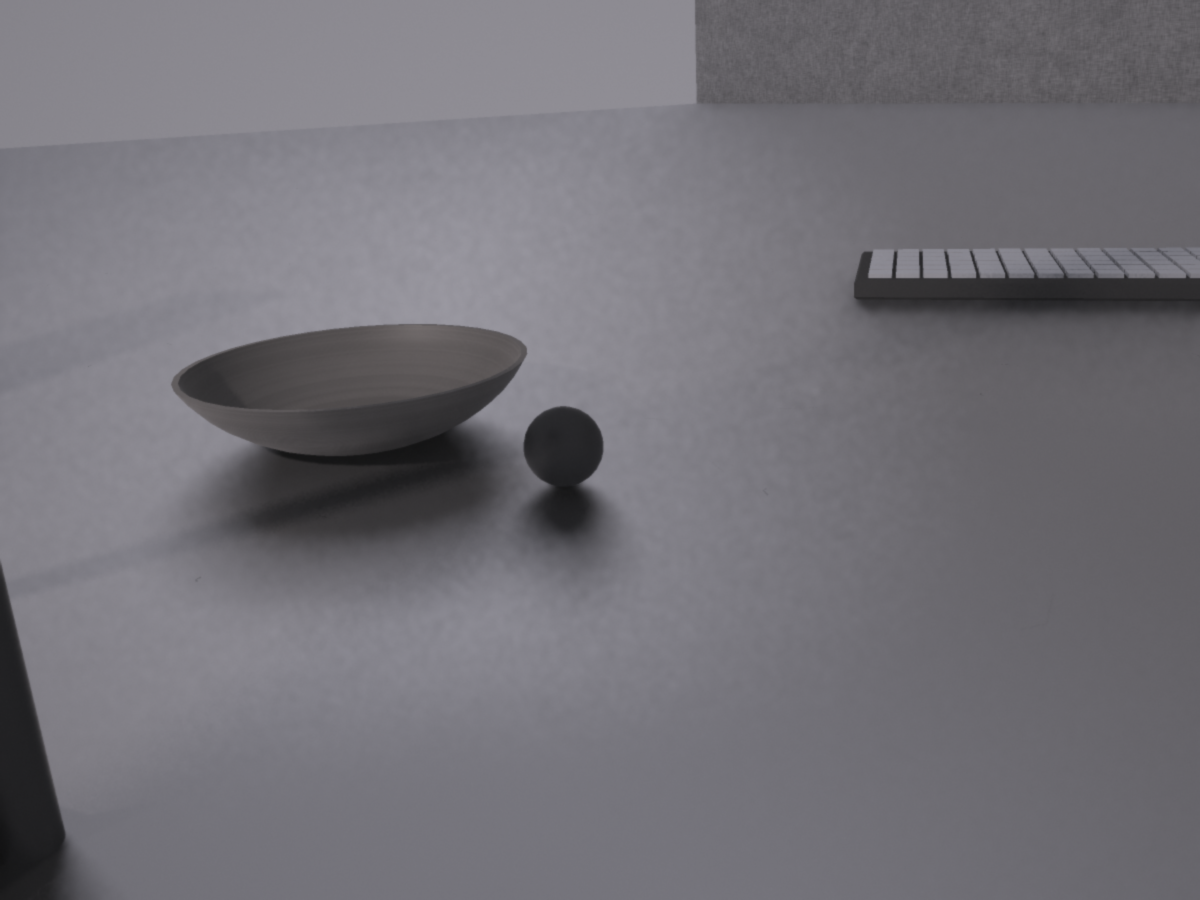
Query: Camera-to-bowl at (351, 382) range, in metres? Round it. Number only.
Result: 0.60
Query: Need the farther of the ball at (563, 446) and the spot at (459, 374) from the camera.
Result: spot at (459, 374)
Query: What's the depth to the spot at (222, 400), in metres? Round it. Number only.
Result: 0.55
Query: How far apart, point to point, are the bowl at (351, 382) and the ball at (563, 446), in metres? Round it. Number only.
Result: 0.20
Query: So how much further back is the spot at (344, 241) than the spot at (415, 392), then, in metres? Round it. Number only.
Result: 0.63
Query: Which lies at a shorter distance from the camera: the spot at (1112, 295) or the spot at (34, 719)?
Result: spot at (34, 719)
